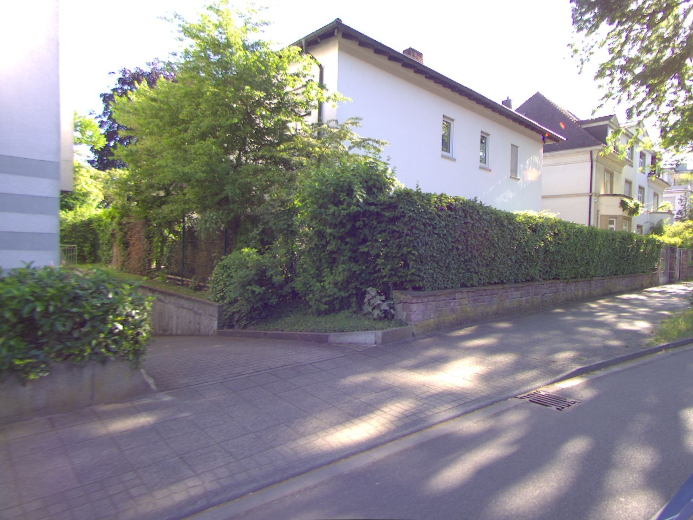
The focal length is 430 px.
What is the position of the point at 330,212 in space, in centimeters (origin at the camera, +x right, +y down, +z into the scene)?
(-27, -80, 744)

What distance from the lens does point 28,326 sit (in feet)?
12.6

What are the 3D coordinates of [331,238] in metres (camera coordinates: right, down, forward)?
(-0.26, -0.37, 7.62)

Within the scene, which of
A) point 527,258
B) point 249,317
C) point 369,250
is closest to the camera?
point 369,250

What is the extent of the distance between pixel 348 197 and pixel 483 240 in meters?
2.77

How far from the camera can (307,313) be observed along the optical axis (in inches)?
316

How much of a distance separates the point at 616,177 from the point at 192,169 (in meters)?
30.6

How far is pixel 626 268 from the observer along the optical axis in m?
15.1

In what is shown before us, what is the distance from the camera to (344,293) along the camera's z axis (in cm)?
774

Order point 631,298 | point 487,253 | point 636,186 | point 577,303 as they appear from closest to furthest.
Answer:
1. point 487,253
2. point 577,303
3. point 631,298
4. point 636,186

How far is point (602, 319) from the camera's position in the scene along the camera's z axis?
351 inches

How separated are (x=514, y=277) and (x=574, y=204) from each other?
2251cm

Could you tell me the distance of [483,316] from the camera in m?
8.38

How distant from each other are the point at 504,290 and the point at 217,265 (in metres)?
6.39

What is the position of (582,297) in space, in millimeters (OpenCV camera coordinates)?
(6739, 1025, 12046)

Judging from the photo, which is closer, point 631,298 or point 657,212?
point 631,298

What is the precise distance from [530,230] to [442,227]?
3276mm

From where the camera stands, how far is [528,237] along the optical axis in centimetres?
930

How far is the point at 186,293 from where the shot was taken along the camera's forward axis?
10.8m

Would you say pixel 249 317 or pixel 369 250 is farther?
pixel 249 317

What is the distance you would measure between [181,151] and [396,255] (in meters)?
5.86

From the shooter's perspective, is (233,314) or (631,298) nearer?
(233,314)

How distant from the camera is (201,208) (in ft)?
36.7
